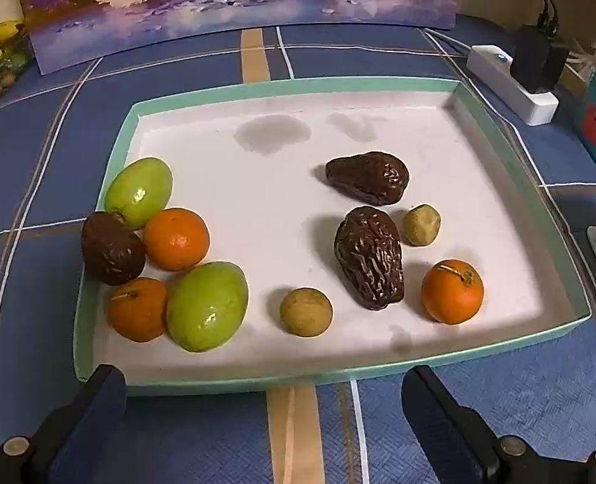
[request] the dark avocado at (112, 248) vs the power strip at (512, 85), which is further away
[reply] power strip
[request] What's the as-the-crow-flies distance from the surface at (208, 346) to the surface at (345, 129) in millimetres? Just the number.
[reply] 203
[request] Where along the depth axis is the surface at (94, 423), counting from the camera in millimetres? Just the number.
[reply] 75
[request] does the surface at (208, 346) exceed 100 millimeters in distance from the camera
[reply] Yes
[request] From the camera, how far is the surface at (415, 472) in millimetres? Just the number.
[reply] 153
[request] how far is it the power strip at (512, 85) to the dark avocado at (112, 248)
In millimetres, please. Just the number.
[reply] 394
